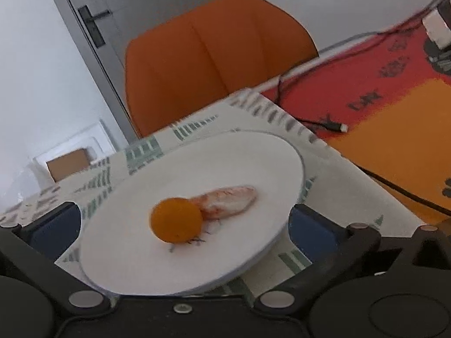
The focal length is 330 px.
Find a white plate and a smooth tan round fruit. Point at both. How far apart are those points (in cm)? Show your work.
White plate: at (123, 257), depth ≈ 26.4 cm
Smooth tan round fruit: at (177, 218), depth ≈ 25.4 cm
Difference across the image ≈ 6.2 cm
Depth difference = 26.4 - 25.4 = 1.0 cm
Total distance = √(difference across the image² + depth difference²) = √(6.2² + 1.0²) = 6.3 cm
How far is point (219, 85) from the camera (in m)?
0.794
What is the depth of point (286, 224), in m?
0.190
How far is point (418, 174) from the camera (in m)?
0.211
